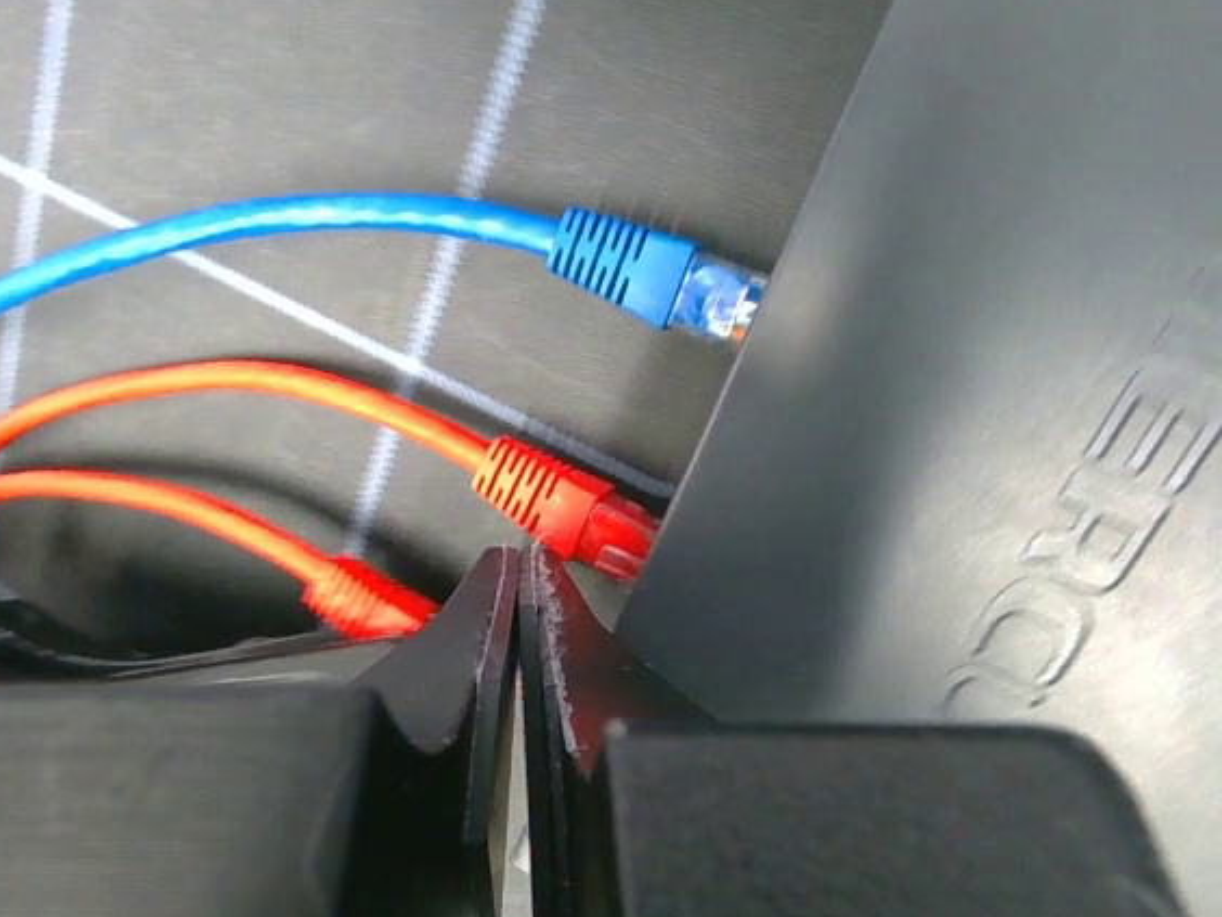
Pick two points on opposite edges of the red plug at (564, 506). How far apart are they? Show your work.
Physical size ≈ 1.4 cm
Opposite edges: (546, 544), (583, 471)
Size in pixels = √((583 - 546)² + (544 - 471)²) = 82 px
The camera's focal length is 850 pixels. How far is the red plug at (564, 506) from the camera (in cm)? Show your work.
Depth = focal length × physical size / size in pixels = 850 × 1.4 / 82 = 14.5 cm
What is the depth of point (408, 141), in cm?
15.5
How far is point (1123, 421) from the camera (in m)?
0.10
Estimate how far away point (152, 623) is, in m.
0.21
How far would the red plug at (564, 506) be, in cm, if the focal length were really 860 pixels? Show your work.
Depth = focal length × physical size / size in pixels = 860 × 1.4 / 82 = 14.7 cm
